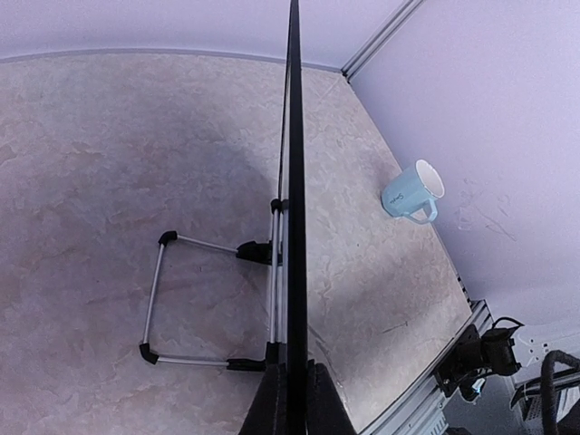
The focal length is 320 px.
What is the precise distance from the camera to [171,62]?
19.94 inches

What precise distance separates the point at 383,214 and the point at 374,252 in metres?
0.099

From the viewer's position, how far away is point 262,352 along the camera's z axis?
1.207ft

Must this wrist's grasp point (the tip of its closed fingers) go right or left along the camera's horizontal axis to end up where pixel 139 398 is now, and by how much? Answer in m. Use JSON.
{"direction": "left", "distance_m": 0.159}

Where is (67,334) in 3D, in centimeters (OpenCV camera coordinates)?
(-23.2, 12.1, 26.1)

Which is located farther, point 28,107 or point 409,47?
point 409,47

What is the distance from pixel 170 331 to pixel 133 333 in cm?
4.3

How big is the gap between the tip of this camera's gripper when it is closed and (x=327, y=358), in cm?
34.9

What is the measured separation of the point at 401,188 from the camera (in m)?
0.581

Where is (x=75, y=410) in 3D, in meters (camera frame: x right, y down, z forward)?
(-0.215, 0.192, 0.229)

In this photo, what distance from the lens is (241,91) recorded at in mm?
565

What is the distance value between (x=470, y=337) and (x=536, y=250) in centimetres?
25.2

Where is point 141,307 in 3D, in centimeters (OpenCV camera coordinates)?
(-16.5, 9.9, 31.9)

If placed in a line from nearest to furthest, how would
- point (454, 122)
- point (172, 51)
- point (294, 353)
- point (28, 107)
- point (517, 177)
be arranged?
point (294, 353)
point (28, 107)
point (172, 51)
point (517, 177)
point (454, 122)

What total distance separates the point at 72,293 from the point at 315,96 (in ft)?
2.015

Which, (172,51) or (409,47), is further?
(409,47)

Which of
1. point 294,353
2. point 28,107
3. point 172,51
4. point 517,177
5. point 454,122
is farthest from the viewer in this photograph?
point 454,122

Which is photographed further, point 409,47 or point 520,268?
point 409,47

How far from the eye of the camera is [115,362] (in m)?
0.276

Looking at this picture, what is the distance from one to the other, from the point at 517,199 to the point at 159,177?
28.25 inches

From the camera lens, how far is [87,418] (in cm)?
23.1

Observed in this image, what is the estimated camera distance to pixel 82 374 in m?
0.251

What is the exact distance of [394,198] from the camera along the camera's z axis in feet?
1.965

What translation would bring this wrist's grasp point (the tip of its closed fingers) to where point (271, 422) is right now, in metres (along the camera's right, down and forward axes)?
(-0.006, -0.004, -0.031)

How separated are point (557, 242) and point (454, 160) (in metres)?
0.321

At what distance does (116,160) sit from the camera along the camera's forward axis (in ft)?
1.238

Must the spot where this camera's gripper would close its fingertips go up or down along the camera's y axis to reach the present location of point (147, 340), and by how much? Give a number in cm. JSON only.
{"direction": "down", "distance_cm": 8.1}
